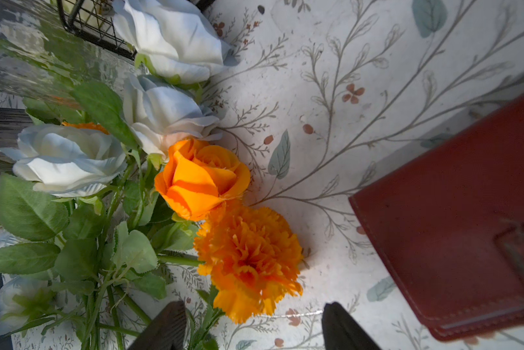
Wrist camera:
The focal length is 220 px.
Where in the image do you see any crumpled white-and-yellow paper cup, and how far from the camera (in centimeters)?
This photo doesn't show any crumpled white-and-yellow paper cup.

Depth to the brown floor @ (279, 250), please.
I can't spot any brown floor.

